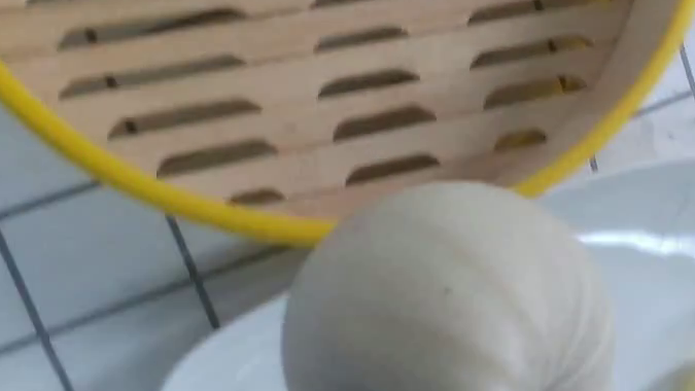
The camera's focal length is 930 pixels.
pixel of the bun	(446,316)
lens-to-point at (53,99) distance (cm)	25.6
